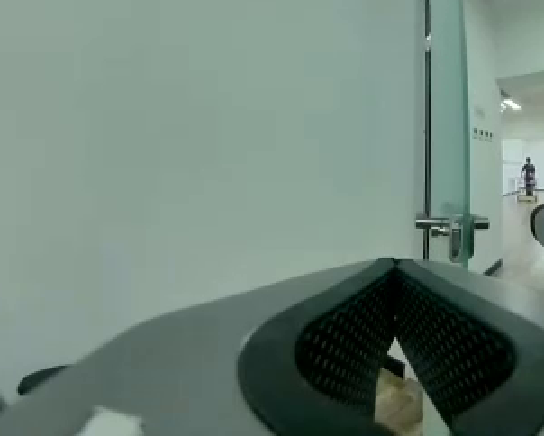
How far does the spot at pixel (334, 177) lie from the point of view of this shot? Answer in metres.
About 1.085 metres from the camera.
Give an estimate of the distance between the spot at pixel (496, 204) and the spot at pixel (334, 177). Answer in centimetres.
Roughly 197.1 centimetres.
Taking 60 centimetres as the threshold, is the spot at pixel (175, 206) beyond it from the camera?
yes
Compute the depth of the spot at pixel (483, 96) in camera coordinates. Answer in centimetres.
161.3 centimetres.
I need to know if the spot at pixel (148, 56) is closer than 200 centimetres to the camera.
yes
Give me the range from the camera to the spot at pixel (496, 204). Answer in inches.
77.0 inches from the camera.
